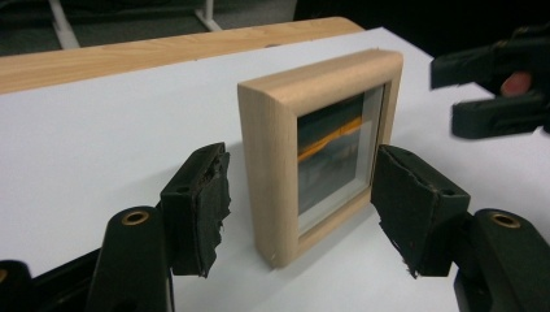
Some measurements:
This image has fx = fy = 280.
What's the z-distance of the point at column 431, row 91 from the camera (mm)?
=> 423 mm
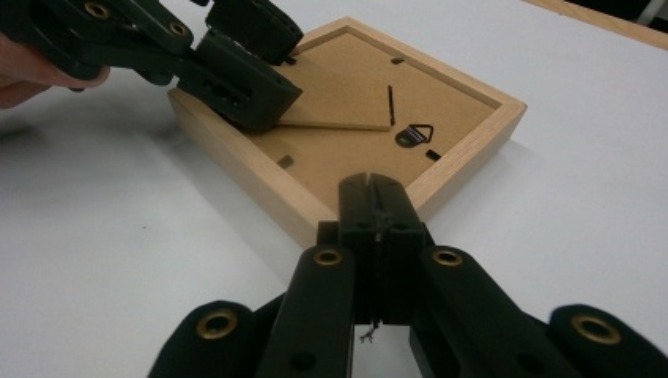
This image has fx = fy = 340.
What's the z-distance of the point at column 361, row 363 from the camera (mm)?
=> 115 mm
